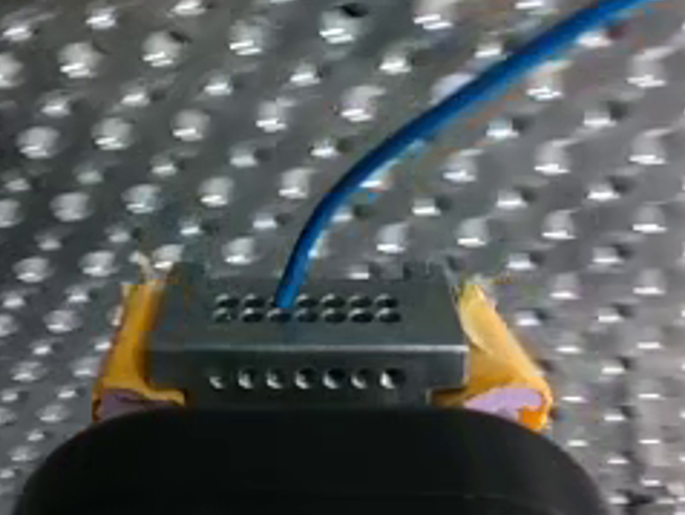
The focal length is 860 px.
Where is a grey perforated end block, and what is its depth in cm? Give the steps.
Location: (366, 346)
Opposite edges: (151, 335), (461, 335)
Size in pixels = 461 - 151 = 310 px
Actual size ≈ 4.0 cm
Distance from the camera = focal length * actual size / size in pixels = 860 * 4.0 / 310 = 11.1 cm
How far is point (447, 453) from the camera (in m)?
0.076
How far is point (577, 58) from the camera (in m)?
0.179
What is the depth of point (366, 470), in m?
0.074
